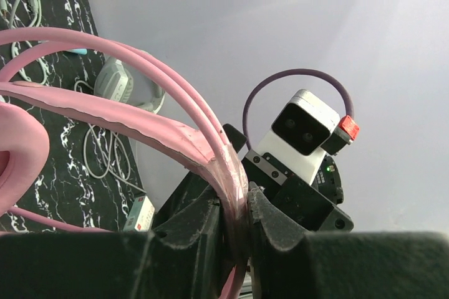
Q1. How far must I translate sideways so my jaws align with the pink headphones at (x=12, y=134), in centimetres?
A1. left by 12.0 centimetres

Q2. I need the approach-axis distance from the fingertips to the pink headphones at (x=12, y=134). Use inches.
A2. 0.7 inches

